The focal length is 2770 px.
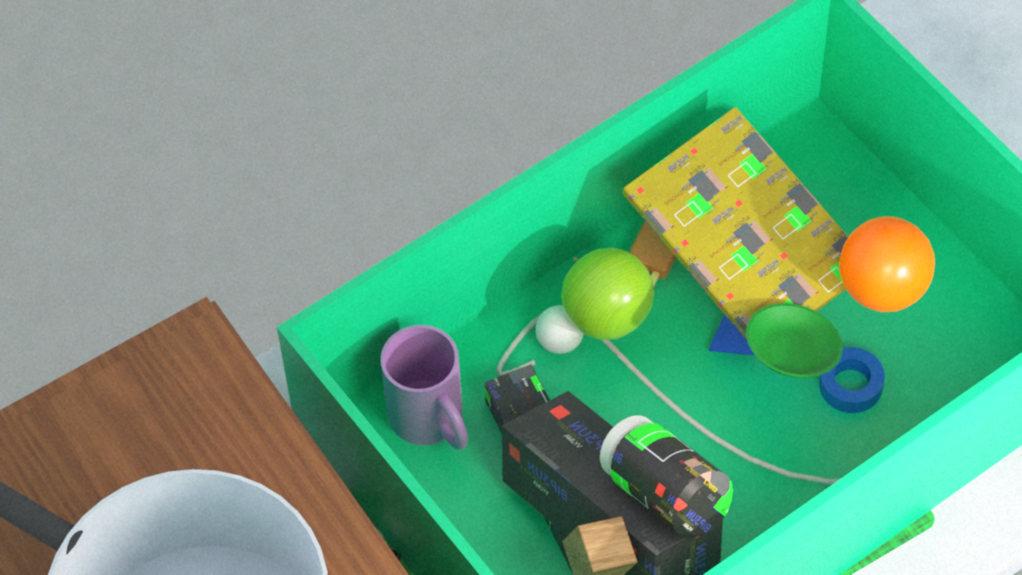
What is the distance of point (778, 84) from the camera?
2.539m

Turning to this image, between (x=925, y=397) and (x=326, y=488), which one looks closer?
(x=326, y=488)

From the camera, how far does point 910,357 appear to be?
2462 mm

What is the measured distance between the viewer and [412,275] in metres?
2.362

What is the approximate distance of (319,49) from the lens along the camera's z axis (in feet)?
12.265

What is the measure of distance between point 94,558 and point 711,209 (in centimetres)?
66.5

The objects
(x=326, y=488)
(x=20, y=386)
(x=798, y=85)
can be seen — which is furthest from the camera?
(x=20, y=386)

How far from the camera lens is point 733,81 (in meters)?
2.479

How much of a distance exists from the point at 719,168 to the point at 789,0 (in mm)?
1394

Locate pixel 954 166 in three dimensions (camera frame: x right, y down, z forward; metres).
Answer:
(0.393, -0.107, 2.457)

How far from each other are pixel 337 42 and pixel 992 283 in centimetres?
144.9

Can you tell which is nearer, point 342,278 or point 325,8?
point 342,278

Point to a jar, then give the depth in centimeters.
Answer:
(666, 476), 220.8 centimeters

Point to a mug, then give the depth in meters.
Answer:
[423,386], 2.453 meters

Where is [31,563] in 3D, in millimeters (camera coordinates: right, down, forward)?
(-361, 207, 2086)

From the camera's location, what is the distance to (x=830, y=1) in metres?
2.485

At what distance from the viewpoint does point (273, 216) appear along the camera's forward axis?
11.803 feet

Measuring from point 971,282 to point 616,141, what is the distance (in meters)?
0.354

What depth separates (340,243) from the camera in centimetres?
357.3
